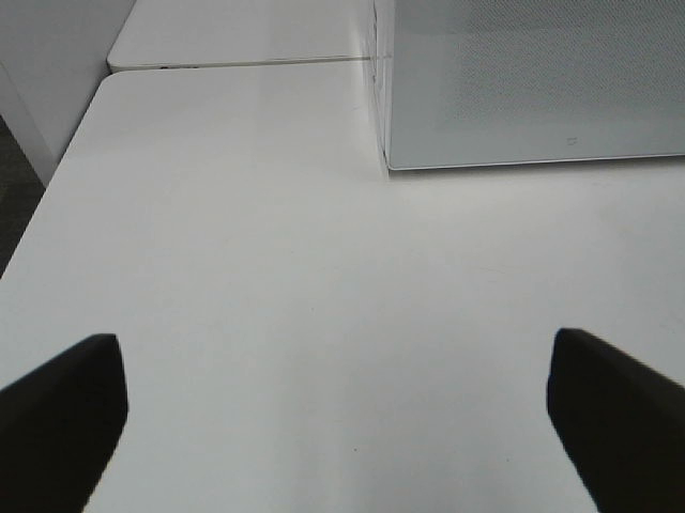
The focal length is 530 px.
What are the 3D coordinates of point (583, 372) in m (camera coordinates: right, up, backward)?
(0.049, -0.028, -0.107)

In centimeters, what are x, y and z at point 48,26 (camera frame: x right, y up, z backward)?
(-31.9, 22.7, -58.3)

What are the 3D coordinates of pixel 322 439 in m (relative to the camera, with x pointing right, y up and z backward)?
(-0.012, -0.141, -0.362)

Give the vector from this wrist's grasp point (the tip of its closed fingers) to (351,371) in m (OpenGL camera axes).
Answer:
(0.008, -0.072, -0.275)

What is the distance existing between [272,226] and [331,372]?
0.162m

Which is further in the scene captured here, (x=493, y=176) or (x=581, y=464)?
(x=493, y=176)

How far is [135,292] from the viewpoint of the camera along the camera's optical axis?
45.3cm

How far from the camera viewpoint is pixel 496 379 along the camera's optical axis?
1.266 ft

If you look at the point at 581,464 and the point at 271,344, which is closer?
the point at 581,464

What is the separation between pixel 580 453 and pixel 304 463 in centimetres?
27.5

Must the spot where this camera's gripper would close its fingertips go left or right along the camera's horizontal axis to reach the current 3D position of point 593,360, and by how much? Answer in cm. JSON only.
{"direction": "right", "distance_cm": 4.9}

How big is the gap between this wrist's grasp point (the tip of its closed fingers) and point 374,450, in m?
0.263

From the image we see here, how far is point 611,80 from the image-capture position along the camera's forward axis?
456 mm

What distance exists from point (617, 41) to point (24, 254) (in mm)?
543

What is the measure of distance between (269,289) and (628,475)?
0.372 m

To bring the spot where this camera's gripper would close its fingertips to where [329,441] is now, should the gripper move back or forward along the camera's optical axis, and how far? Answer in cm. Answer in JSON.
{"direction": "forward", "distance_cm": 24.0}

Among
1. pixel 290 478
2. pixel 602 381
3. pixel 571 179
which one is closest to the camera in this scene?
pixel 602 381

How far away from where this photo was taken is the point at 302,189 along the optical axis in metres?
0.530

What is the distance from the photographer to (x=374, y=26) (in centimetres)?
55.5

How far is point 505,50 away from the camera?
433 millimetres

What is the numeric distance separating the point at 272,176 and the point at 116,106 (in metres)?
0.241

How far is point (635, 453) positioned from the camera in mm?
92

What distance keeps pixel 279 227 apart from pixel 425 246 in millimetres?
137

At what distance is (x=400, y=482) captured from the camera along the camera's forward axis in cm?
34.2

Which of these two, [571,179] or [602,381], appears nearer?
[602,381]

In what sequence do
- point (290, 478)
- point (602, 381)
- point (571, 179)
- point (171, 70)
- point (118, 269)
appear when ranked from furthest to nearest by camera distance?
point (171, 70), point (571, 179), point (118, 269), point (290, 478), point (602, 381)

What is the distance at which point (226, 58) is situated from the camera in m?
0.704
